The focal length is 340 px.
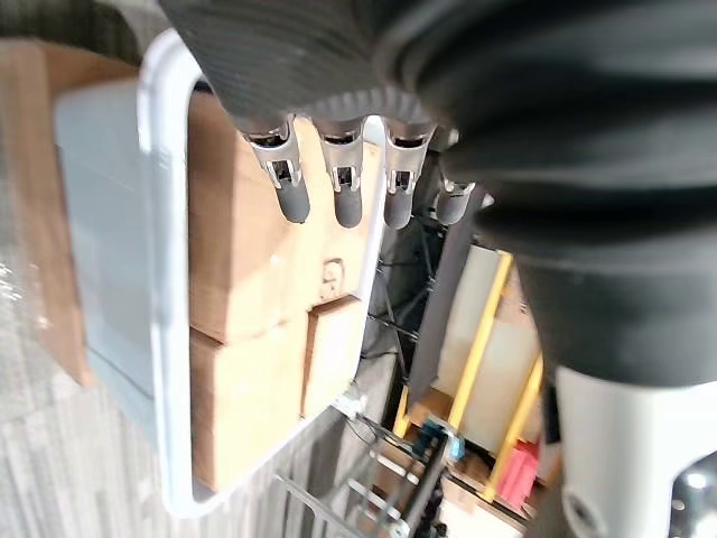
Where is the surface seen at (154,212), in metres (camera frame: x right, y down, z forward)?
(-0.187, -0.058, 0.292)

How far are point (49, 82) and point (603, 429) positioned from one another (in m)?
0.598

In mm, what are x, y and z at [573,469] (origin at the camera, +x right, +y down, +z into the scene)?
(39, 36, 65)

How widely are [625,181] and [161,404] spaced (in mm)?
430

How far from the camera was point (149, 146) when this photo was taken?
27.4cm

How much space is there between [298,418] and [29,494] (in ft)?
2.304

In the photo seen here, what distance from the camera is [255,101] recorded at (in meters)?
0.087

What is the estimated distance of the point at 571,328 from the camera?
57 millimetres

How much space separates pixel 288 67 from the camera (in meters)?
0.073

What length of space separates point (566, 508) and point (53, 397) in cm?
96.2

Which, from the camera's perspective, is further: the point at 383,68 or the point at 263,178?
the point at 263,178

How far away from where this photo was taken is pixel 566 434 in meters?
0.066

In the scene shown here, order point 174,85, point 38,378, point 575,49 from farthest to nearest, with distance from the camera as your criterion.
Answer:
point 38,378 → point 174,85 → point 575,49

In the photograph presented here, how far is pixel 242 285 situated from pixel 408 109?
1.050 ft

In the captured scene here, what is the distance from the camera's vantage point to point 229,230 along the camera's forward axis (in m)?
0.331

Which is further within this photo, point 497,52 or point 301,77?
point 301,77

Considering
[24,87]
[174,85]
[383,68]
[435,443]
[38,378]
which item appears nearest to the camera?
[383,68]

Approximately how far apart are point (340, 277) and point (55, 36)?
1.921ft

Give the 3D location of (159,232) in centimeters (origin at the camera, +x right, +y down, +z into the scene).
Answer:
(-18.6, -4.1, 29.8)

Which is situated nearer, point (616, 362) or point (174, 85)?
point (616, 362)

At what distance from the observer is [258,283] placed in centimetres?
38.1

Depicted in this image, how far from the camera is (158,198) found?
0.946 ft

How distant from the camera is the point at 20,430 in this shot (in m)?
0.662
